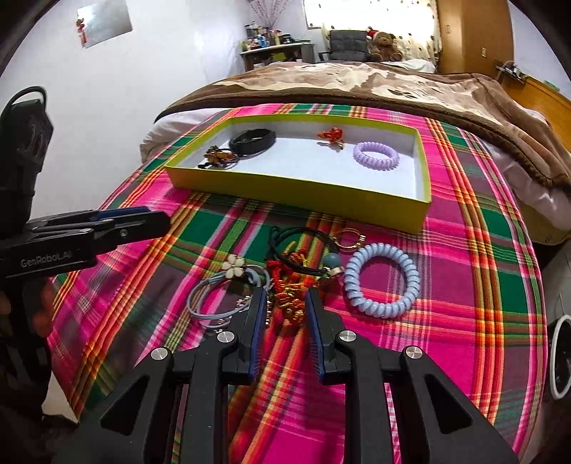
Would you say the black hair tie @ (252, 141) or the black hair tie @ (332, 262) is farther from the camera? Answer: black hair tie @ (252, 141)
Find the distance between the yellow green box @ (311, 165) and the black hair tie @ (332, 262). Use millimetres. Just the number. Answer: 131
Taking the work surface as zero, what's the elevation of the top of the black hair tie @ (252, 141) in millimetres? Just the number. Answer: 20
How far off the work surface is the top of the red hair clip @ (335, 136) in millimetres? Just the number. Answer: 20
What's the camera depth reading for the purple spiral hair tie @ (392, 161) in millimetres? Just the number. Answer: 206
